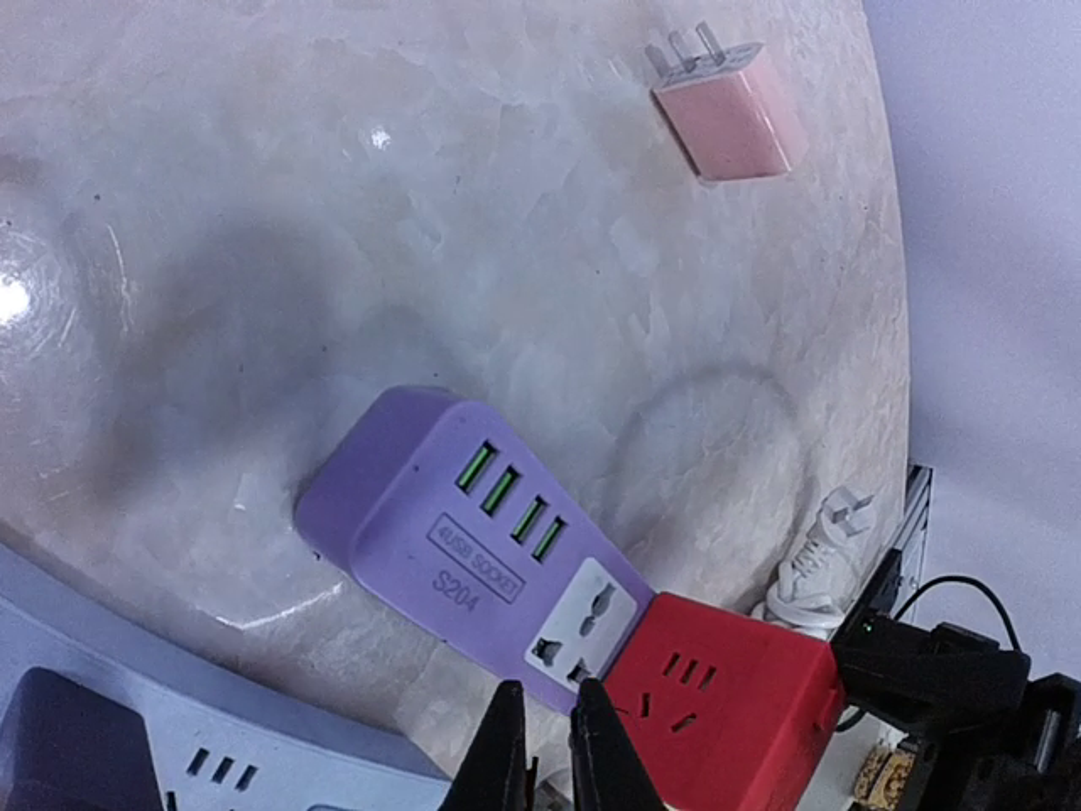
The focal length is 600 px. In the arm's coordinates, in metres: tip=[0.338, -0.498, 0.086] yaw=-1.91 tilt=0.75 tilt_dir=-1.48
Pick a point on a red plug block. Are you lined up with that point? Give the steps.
Red plug block: pixel (730, 700)
Going straight down, the gripper lands at: (430, 616)
Gap right in the picture ≈ 0.065 m
Gap up in the picture ≈ -0.037 m
Picture right, in the arm's axes = (cos(yaw), sin(yaw)) = (cos(-1.91), sin(-1.91)) = (-0.333, -0.943)
Picture up, in the arm's axes = (-sin(yaw), cos(yaw)) = (0.943, -0.333)
Move = gap right * picture right + gap up * picture up = 0.065 * (-0.333, -0.943) + (-0.037) * (0.943, -0.333) = (-0.057, -0.049) m
New position = tip + move = (0.338, -0.498) + (-0.057, -0.049) = (0.281, -0.547) m
Distance to move = sqrt((-0.057)^2 + (-0.049)^2) = 0.075 m
Lined up (within 0.02 m)? 0.075 >= 0.02, so no
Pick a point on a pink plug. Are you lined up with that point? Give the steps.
Pink plug: pixel (727, 102)
Going straight down, the gripper lands at: (430, 616)
Gap right in the picture ≈ 0.117 m
Gap up in the picture ≈ 0.136 m
Picture right, in the arm's axes = (cos(yaw), sin(yaw)) = (cos(-1.91), sin(-1.91)) = (-0.333, -0.943)
Picture up, in the arm's axes = (-sin(yaw), cos(yaw)) = (0.943, -0.333)
Move = gap right * picture right + gap up * picture up = 0.117 * (-0.333, -0.943) + 0.136 * (0.943, -0.333) = (0.089, -0.156) m
New position = tip + move = (0.338, -0.498) + (0.089, -0.156) = (0.427, -0.654) m
Distance to move = sqrt(0.089^2 + (-0.156)^2) = 0.180 m
Lined up (within 0.02 m)? 0.180 >= 0.02, so no
